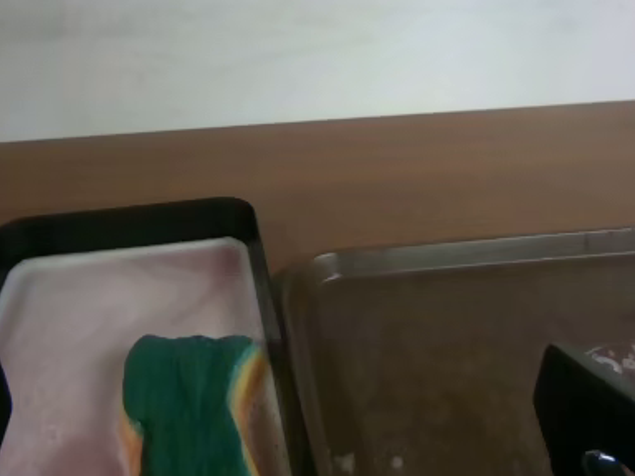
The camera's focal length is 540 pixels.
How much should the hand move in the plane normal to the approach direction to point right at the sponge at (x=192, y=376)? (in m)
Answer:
left: 0.04 meters, down: 0.13 meters
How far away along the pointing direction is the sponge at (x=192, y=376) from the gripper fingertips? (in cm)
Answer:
~13 centimeters
